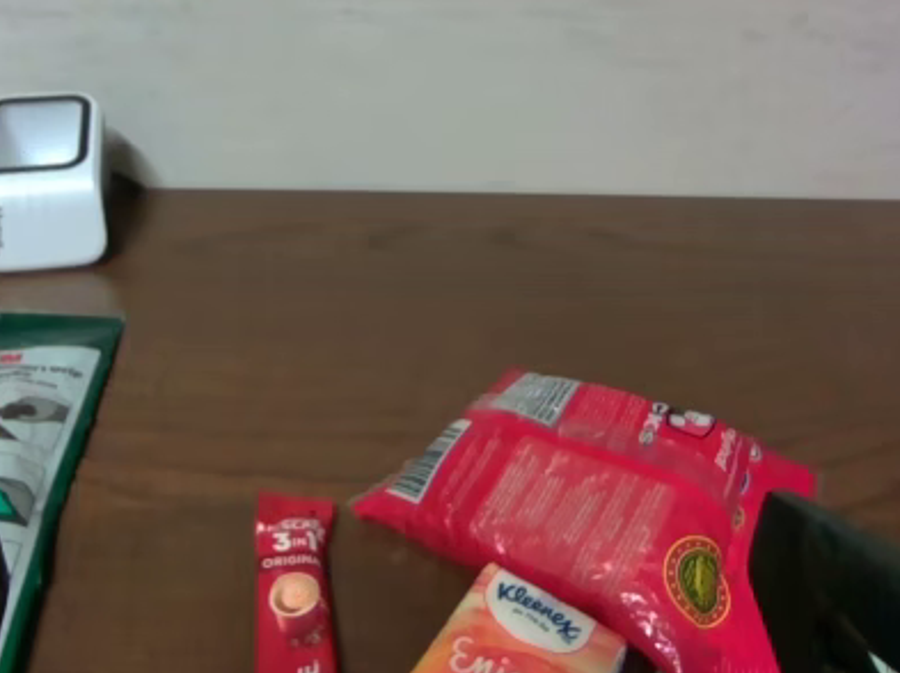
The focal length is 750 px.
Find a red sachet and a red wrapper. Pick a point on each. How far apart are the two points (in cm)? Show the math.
Red sachet: pixel (589, 486), depth ≈ 27.5 cm
Red wrapper: pixel (294, 662), depth ≈ 24.8 cm
Difference across the image ≈ 11.9 cm
Depth difference = 27.5 - 24.8 = 2.7 cm
Total distance = √(difference across the image² + depth difference²) = √(11.9² + 2.7²) = 12.2 cm
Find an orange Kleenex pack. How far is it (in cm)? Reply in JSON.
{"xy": [523, 655], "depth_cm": 23.1}
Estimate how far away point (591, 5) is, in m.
0.533
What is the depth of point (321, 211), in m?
0.578
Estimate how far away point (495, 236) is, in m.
0.544
